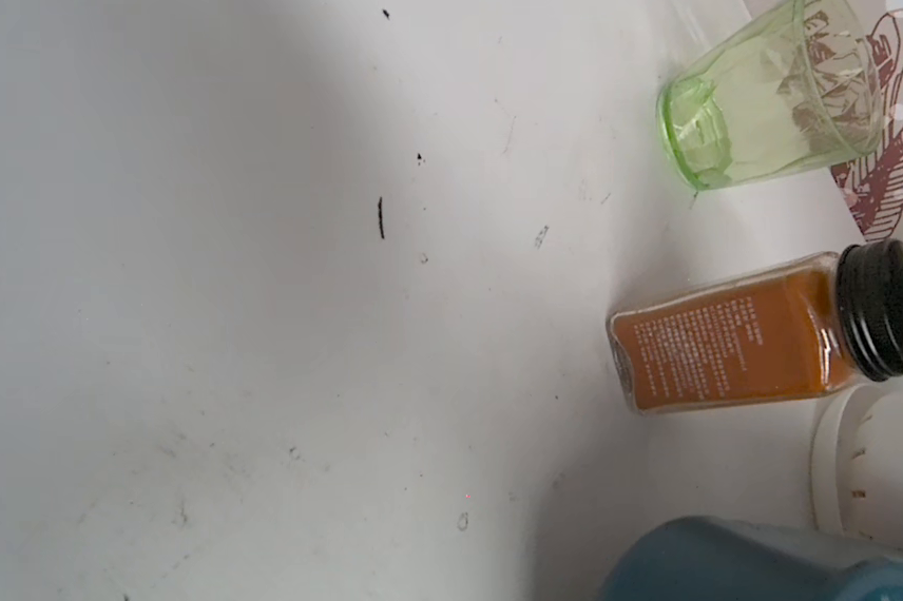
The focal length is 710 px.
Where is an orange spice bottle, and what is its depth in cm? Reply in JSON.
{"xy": [820, 324], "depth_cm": 23.5}
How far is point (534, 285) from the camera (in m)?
0.28
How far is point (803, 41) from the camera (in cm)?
29.3
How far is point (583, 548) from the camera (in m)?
0.27
